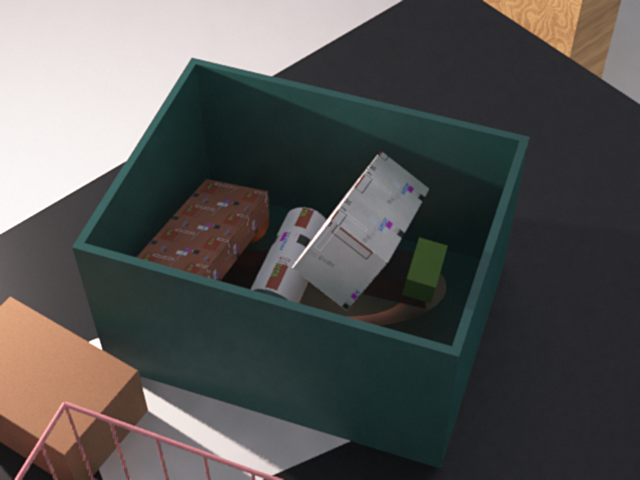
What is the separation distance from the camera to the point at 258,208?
50.73 inches

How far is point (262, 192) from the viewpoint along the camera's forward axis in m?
1.30

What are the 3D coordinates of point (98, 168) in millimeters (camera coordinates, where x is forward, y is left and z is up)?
(2425, 488, 157)

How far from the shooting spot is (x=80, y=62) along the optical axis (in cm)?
264.4

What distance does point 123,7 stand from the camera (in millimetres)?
2773

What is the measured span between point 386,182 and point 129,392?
1.171 feet

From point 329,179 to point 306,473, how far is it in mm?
365

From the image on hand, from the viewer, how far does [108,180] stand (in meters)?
1.46

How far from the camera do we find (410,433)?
115.5 cm

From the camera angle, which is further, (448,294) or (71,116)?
(71,116)

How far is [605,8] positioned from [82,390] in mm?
1472

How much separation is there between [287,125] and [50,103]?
1397mm

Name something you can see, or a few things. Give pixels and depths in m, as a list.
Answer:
- box (362, 231): 1.084 m

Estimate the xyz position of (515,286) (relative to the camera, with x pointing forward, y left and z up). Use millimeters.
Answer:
(1344, -239, -57)

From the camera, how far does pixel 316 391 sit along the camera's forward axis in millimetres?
1156

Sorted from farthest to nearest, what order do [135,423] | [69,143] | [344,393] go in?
1. [69,143]
2. [135,423]
3. [344,393]

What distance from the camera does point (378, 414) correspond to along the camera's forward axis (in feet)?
3.77

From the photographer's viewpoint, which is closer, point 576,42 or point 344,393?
point 344,393
